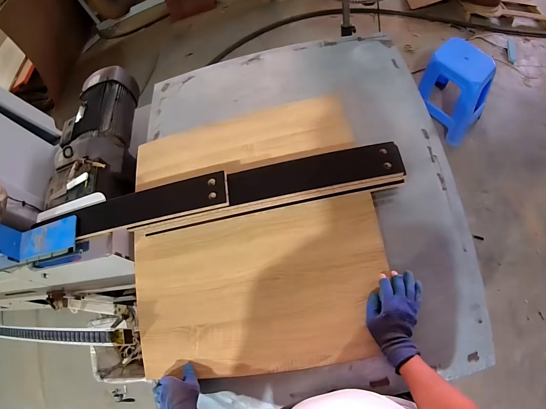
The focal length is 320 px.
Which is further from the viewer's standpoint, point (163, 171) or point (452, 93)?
point (452, 93)

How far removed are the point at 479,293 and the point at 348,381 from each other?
1.147 ft

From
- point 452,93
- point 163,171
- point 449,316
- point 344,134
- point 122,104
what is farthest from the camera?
point 452,93

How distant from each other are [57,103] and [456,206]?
2777 millimetres

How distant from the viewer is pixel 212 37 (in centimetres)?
202.8

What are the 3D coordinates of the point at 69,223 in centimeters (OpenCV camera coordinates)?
(-50.0, 4.0, 66.0)

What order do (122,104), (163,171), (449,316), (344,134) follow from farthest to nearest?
(122,104), (163,171), (344,134), (449,316)

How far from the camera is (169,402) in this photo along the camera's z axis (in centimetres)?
51.2

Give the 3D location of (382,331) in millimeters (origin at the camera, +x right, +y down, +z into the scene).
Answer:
(203, 237, 537)

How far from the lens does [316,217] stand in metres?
0.681

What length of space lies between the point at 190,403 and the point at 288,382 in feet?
0.687

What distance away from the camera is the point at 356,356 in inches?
22.79

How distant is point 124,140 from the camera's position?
3.157 ft

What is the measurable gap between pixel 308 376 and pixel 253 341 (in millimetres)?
137

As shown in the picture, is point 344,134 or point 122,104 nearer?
point 344,134

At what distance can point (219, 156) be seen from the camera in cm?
77.3

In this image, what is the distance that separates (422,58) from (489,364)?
5.800ft

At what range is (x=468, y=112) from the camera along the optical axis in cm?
128.3

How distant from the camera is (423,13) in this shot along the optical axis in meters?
1.744

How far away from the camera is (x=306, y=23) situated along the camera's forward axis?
185.7 centimetres

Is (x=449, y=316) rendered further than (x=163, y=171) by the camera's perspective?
No

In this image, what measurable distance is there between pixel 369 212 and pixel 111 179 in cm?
67.9

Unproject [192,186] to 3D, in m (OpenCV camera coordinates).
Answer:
(-0.164, -0.038, 0.635)
